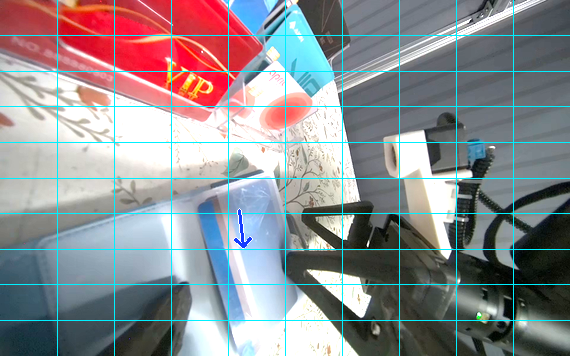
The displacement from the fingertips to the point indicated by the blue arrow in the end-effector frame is 0.022 metres to the left, 0.004 metres up and 0.025 metres forward.
